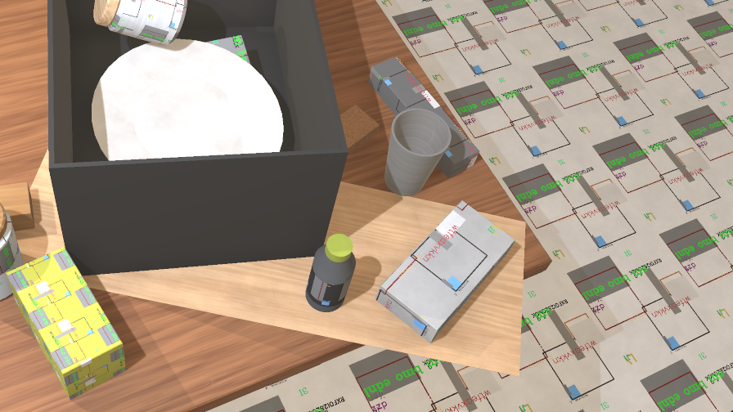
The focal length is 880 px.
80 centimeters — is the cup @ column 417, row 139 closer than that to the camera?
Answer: No
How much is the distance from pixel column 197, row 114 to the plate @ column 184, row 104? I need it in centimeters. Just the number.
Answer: 2.1
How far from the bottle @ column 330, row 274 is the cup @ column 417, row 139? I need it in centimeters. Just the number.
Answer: 26.5
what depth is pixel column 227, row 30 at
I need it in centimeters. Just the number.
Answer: 128.6
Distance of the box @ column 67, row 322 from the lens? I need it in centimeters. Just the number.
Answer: 92.3
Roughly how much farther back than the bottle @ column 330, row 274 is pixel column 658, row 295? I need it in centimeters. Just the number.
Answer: 112.2
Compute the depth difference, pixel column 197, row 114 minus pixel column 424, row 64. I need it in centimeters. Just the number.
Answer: -127.4
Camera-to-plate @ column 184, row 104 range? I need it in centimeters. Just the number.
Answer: 112.6
